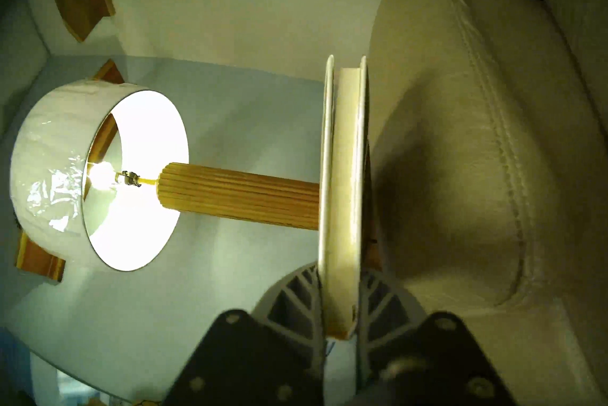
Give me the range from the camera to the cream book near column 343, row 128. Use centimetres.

Close to 11.9 cm.

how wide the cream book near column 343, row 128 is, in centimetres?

Close to 1.9 cm.

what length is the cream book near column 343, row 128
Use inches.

It's about 4.9 in long.

